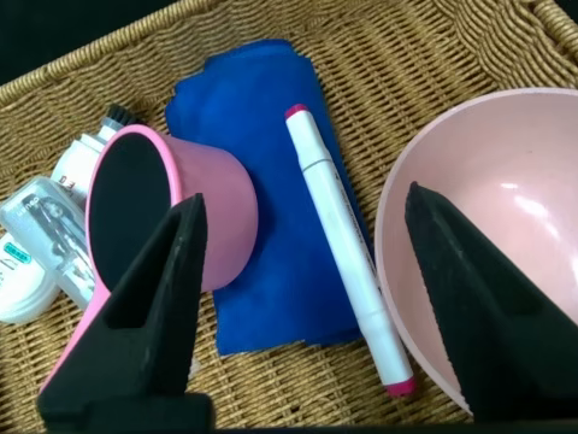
Do you know how wide the white marker at (320, 174) is?
A. 35 millimeters
B. 17 millimeters
B
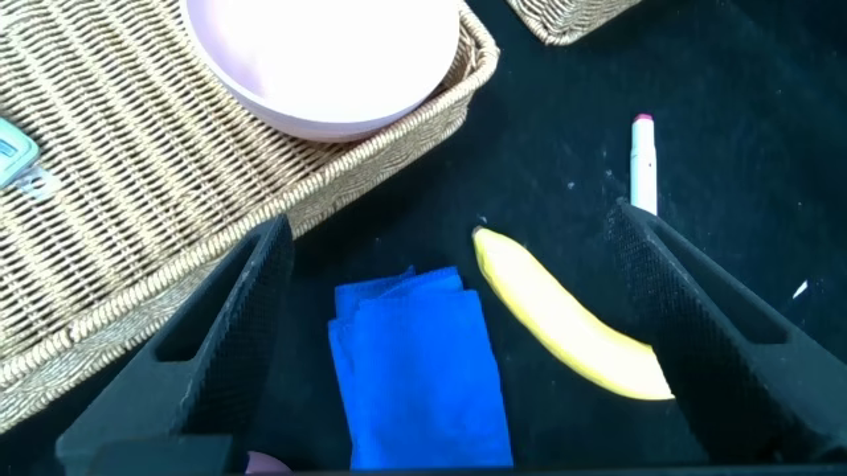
Do you know how wide the banana at (616, 361) is?
A. 7 millimeters
B. 16 millimeters
C. 35 millimeters
D. 75 millimeters
C
